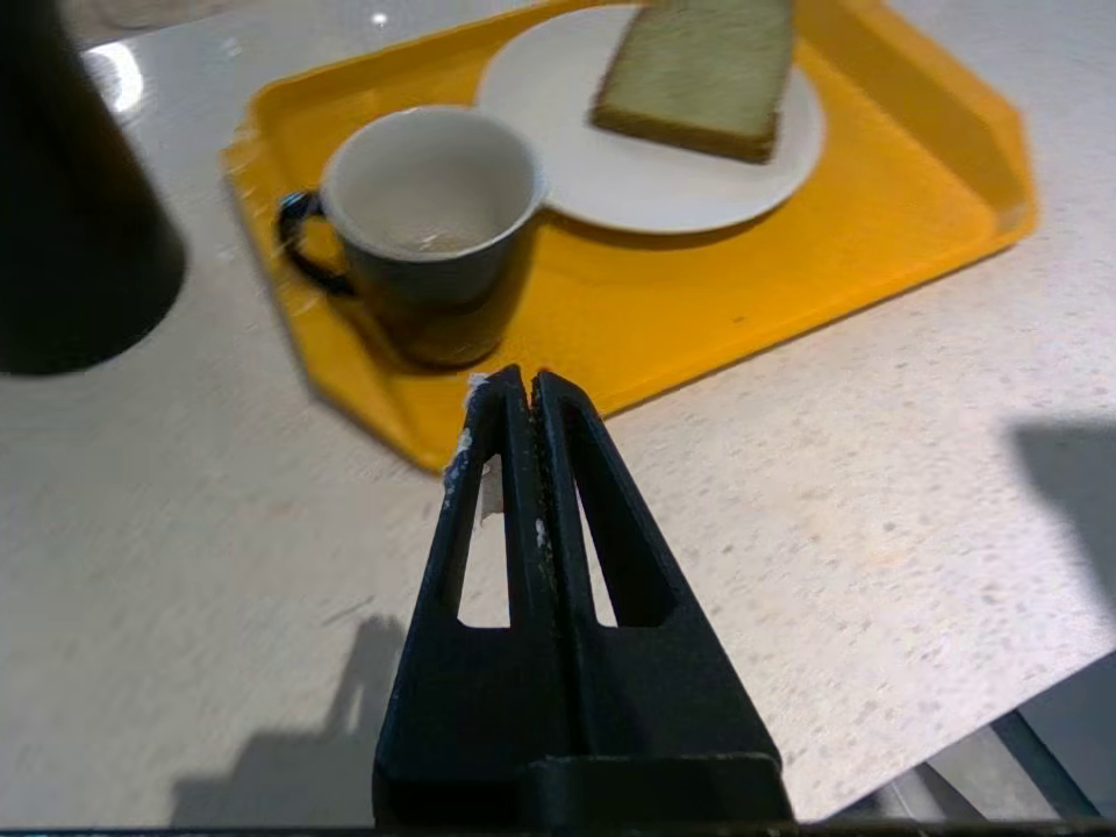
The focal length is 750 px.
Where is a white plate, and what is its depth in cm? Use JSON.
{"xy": [643, 198], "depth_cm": 43.9}
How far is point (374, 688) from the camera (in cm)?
30.4
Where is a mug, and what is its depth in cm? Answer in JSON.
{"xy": [428, 221], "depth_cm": 38.5}
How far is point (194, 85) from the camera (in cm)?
51.3
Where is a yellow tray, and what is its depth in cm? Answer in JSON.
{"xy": [759, 291], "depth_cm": 41.4}
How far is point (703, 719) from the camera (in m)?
0.074
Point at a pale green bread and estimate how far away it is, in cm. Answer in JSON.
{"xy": [702, 71], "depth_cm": 46.9}
